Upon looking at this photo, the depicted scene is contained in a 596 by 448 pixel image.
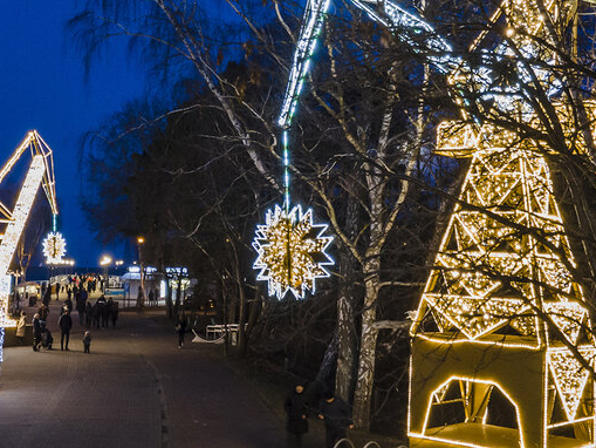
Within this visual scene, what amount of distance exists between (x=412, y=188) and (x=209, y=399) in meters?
10.4

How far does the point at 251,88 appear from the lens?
75.2 feet

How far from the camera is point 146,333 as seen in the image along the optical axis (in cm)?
4259

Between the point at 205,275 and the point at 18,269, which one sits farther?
the point at 18,269

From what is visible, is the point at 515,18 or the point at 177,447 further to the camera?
the point at 177,447

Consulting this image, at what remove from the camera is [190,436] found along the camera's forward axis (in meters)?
16.1

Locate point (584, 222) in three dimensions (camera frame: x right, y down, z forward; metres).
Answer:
(1.90, -0.02, 6.16)

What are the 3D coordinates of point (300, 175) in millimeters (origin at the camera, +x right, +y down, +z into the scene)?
(28, -704, 12814)

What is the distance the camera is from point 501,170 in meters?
8.67

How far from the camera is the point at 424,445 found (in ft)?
35.3

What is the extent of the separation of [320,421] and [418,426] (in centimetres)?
888

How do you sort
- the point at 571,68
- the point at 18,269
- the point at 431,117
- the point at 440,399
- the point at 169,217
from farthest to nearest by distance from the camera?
the point at 18,269 > the point at 169,217 > the point at 440,399 > the point at 431,117 > the point at 571,68

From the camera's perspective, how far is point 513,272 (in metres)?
8.59

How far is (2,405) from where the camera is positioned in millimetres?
18957

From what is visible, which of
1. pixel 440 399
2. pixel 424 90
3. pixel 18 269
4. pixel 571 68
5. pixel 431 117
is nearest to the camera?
pixel 571 68

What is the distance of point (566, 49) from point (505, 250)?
1.48m

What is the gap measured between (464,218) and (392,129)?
43.0 ft

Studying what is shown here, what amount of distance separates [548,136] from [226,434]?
1228cm

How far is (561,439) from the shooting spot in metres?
10.6

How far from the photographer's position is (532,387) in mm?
9599

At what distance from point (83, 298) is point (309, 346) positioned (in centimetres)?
1987

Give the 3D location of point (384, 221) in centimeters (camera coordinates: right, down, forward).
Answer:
(154, -6, 1620)
